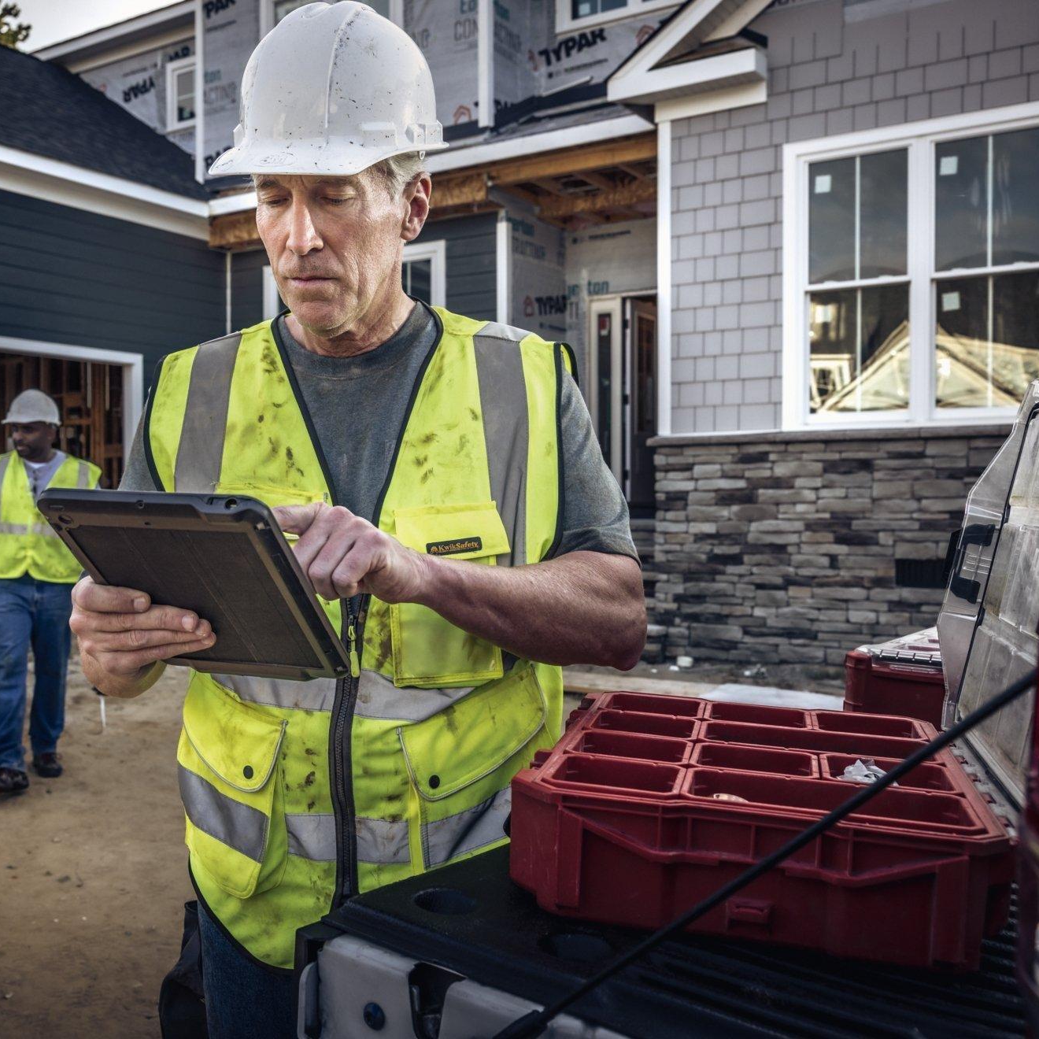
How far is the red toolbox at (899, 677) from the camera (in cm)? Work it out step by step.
Opposite edges: (935, 626), (935, 729)
True size ≈ 24.3 cm
Apparent size = 729 - 626 = 103 px
Focal length ≈ 1040 px
Distance = focal length * true size / apparent size = 1040 * 24.3 / 103 = 245.4 cm
